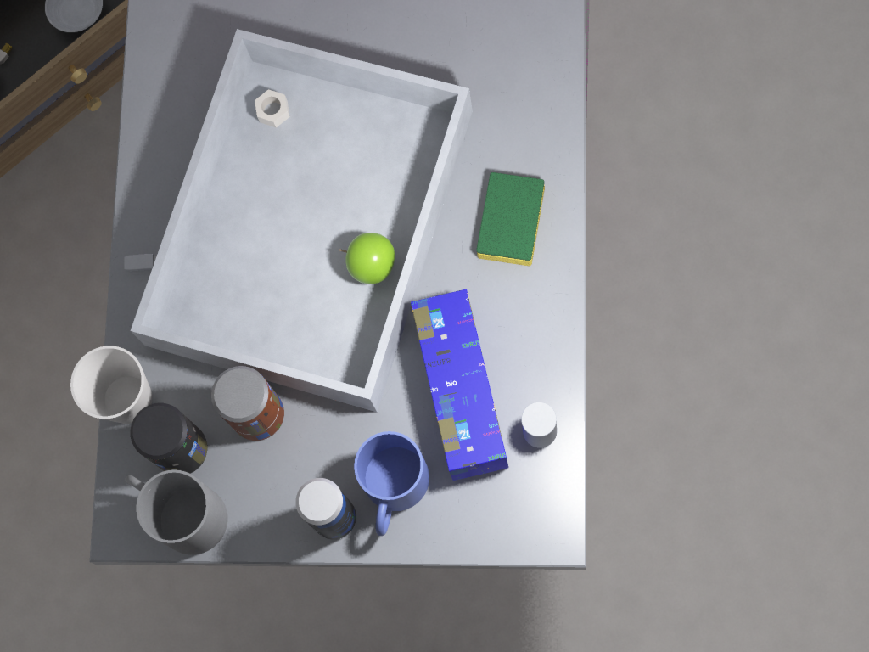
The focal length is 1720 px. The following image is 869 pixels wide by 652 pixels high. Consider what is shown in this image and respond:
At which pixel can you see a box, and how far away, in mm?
(459,385), 2000 mm

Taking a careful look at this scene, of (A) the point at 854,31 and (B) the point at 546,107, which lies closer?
(B) the point at 546,107

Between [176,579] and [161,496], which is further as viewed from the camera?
[176,579]

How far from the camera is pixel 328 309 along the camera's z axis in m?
2.106

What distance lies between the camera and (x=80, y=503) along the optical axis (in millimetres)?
3043

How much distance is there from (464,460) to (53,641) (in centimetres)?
128.6

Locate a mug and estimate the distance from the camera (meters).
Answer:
[391, 474], 2.049 meters

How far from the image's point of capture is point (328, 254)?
212.4 centimetres

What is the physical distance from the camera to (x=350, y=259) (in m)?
2.066

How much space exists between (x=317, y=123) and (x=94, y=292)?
3.598ft

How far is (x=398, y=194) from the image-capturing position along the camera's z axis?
7.008 feet

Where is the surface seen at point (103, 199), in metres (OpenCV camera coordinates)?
(-0.610, -0.234, 3.182)

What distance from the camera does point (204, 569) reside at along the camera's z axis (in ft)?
9.833

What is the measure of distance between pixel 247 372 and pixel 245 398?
31 millimetres

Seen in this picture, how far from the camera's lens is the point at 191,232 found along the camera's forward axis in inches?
84.18

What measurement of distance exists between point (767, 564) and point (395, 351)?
1106 millimetres

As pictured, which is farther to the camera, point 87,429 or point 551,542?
point 87,429

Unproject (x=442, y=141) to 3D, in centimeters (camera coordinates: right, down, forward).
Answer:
(1.0, -23.0, 214.9)

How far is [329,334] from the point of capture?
2.098 meters
